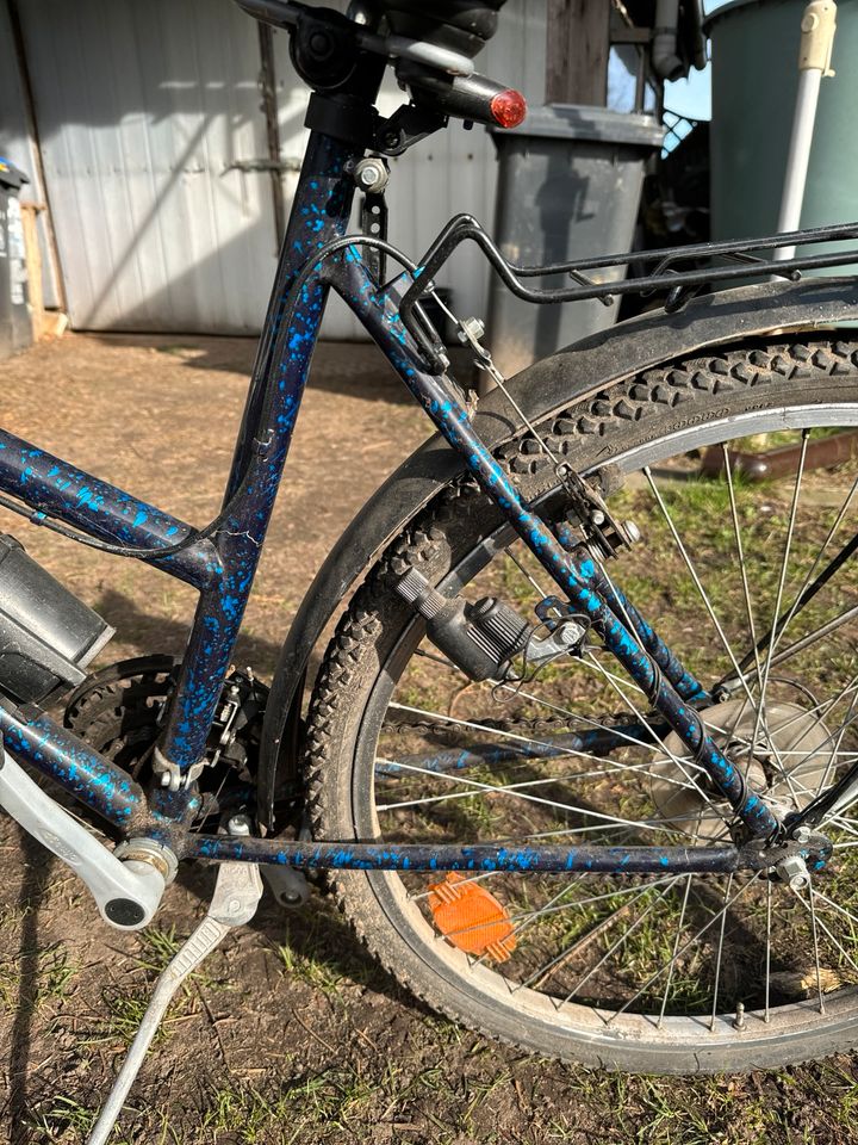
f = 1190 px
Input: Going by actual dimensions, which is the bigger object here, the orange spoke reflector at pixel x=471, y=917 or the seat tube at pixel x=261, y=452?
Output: the seat tube
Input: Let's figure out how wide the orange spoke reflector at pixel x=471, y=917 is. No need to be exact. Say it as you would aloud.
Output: two inches
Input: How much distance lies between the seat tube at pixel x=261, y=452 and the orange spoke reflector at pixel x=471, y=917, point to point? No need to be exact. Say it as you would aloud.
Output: fifteen inches
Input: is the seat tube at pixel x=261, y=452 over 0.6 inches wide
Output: yes
